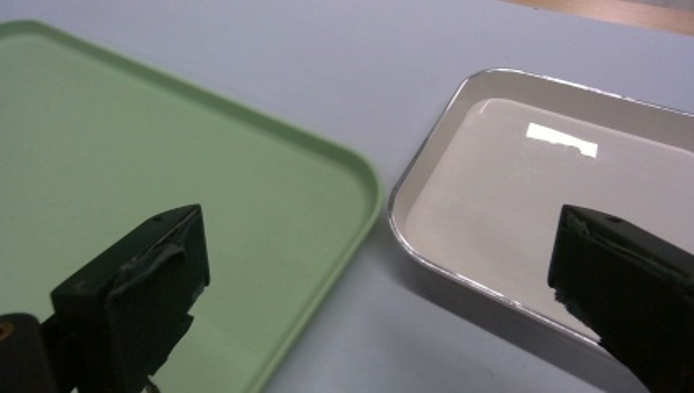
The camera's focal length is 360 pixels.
Of the two, the spot at (323,238) and the green tray seen at (164,146), which is closest to the camera?
spot at (323,238)

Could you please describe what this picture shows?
Two dark gripper fingers are held above a pale surface with a flat green tray on the left and a deeper, light-coloured tray with a shiny rim on the right.

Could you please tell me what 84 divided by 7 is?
84 divided by 7 is 12.

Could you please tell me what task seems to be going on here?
Unclear; perhaps moving items between trays

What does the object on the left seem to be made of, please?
It looks like it is made of plastic.

